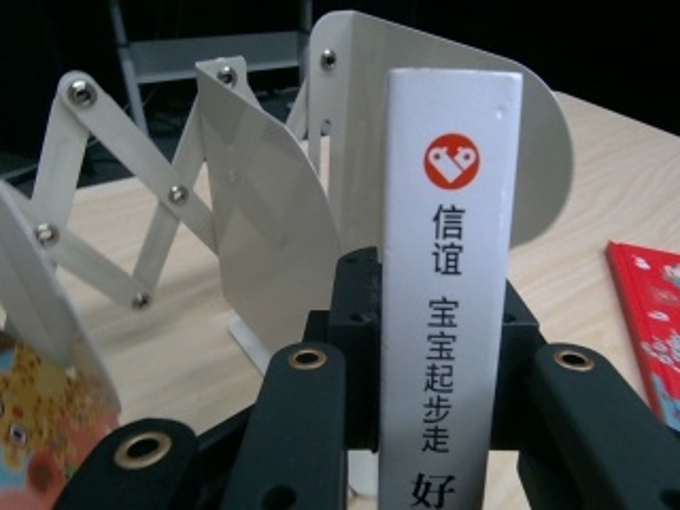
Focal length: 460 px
Question: Report the depth value at the rack near (241, 213).
Options: 21.0 centimetres | 44.1 centimetres | 30.4 centimetres | 63.9 centimetres
Answer: 21.0 centimetres

Question: Work out whether the white book near (451, 277) or the point at (375, 73) is the more distant one.
Options: the white book near (451, 277) | the point at (375, 73)
Answer: the point at (375, 73)

Question: From the camera's point of view, which is nearer: the point at (18, 489) or the point at (477, 398)?
Options: the point at (18, 489) | the point at (477, 398)
Answer: the point at (477, 398)

Question: How far apart are the point at (375, 73) and the rack near (241, 213) in real space, point to point?
Options: 9.6 centimetres | 42.4 centimetres | 25.8 centimetres | 15.7 centimetres
Answer: 9.6 centimetres

Question: Which is nearer to us in this shot, the point at (188, 328) or the point at (464, 290)?
Options: the point at (188, 328) | the point at (464, 290)
Answer: the point at (464, 290)

Question: Next, the distance between the point at (398, 362) and the white book near (451, 277).
Options: 1.6 centimetres | 3.2 centimetres
Answer: 1.6 centimetres

Question: If you measured straight from the point at (477, 398) to the point at (13, 141) with a ruler, what would you get?
Options: 182.4 centimetres | 65.4 centimetres | 109.2 centimetres
Answer: 182.4 centimetres

